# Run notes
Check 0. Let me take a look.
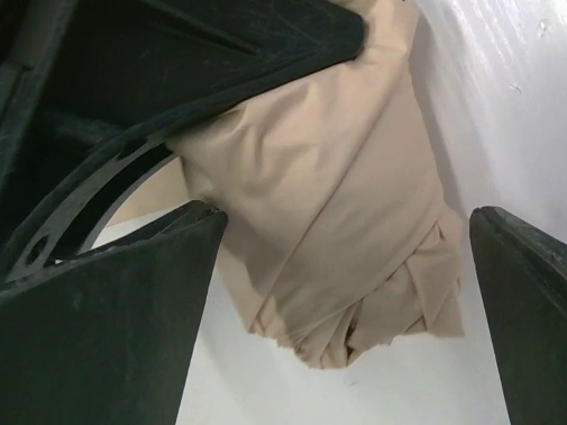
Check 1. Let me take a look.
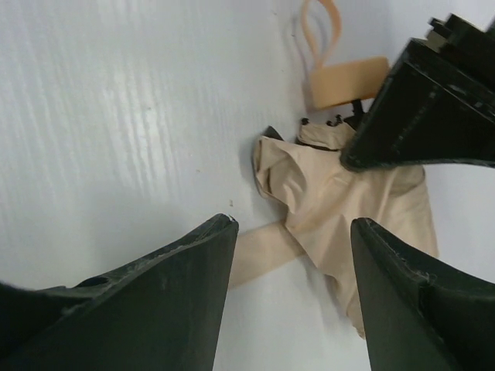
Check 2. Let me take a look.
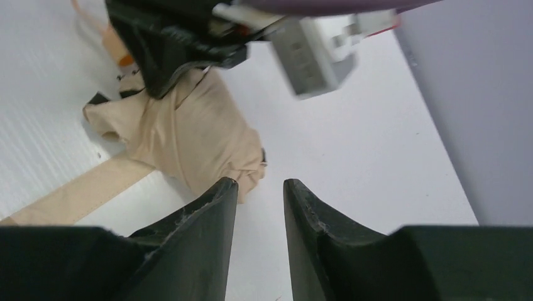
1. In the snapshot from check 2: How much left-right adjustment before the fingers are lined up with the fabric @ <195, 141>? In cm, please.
5.5 to the left
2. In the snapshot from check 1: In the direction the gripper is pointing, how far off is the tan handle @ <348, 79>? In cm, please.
10.2
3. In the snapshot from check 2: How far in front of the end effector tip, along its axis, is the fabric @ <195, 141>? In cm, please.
6.8
